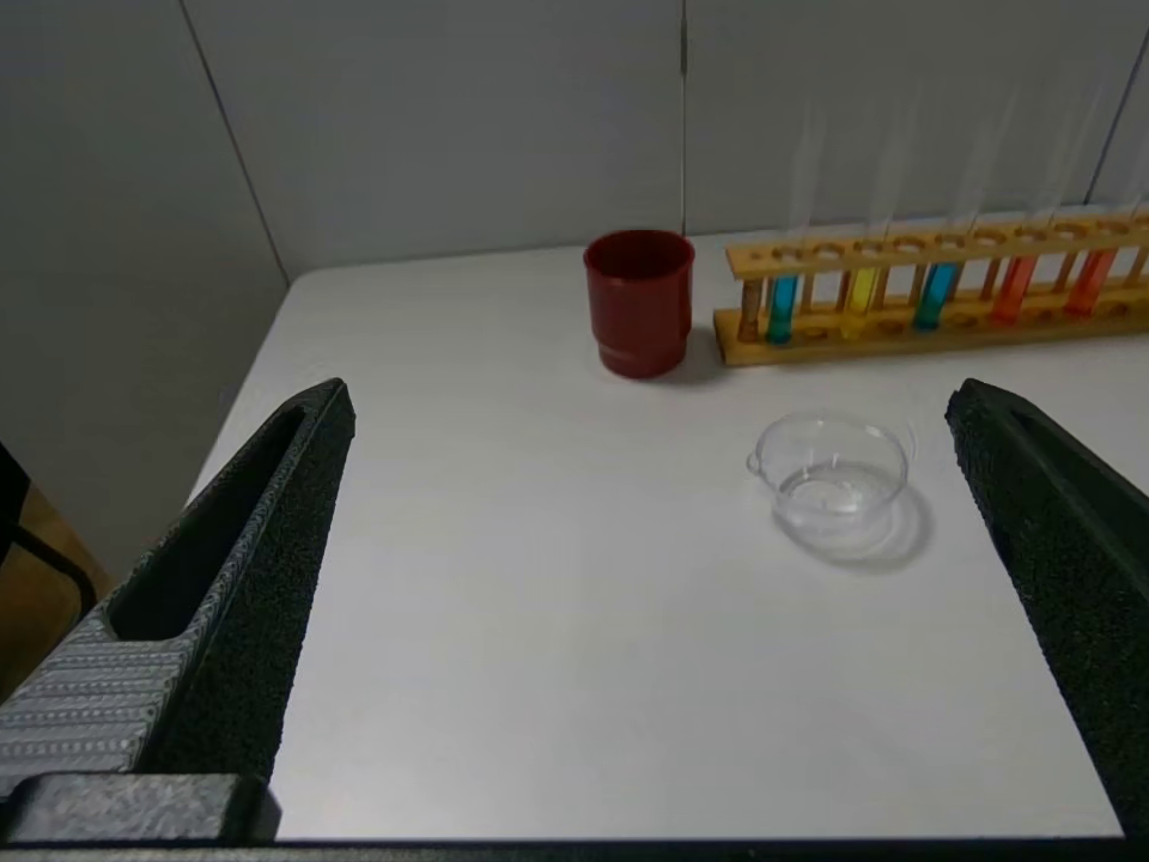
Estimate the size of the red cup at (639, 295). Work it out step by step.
Real span ≈ 11.4 cm
Edge pixels: (639, 230), (639, 377)
Span in the image = 377 − 230 = 147 px
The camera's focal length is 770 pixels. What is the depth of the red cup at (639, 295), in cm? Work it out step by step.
Distance from the camera = focal length × real span / span in the image = 770 × 11.4 / 147 = 59.7 cm
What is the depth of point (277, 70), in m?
0.651
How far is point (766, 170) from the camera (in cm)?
72.3
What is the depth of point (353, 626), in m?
0.445
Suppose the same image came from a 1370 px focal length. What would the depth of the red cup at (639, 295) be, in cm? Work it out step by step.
Distance from the camera = focal length × real span / span in the image = 1370 × 11.4 / 147 = 106.2 cm
